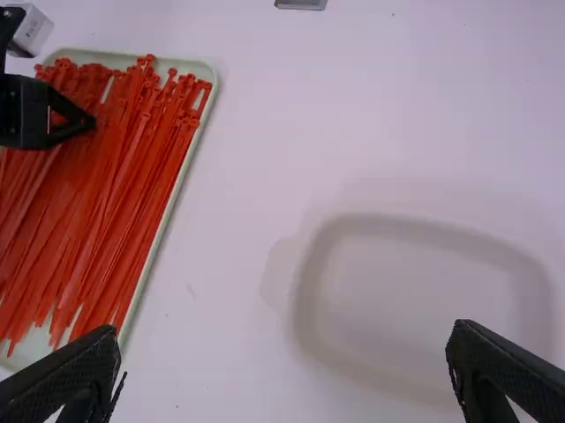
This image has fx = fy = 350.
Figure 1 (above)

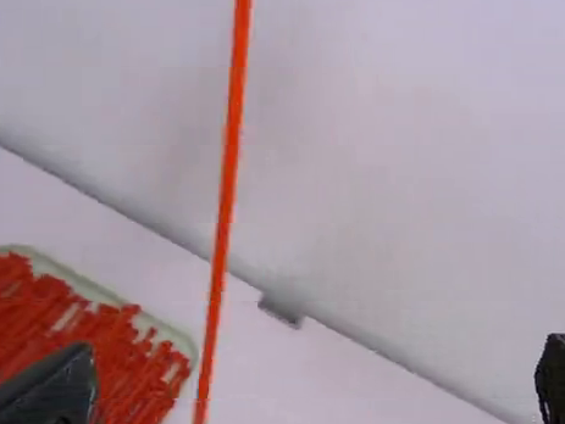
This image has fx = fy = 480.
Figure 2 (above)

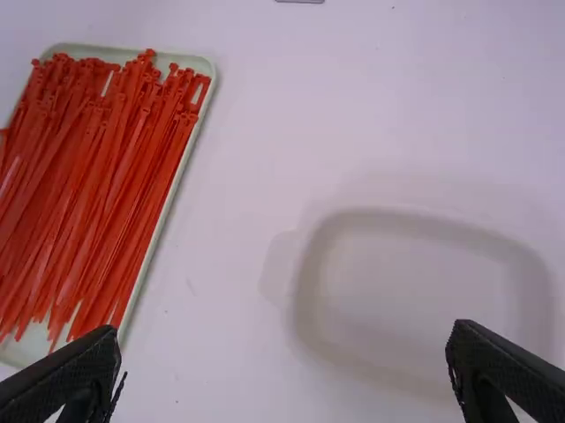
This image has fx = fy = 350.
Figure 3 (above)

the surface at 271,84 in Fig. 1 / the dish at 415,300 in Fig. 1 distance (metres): 0.272
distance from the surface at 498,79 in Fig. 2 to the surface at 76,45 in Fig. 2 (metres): 0.495
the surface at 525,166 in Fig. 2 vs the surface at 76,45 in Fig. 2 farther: surface at 76,45 in Fig. 2
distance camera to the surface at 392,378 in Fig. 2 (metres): 0.653
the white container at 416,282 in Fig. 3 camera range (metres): 0.295
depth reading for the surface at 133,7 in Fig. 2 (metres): 0.545
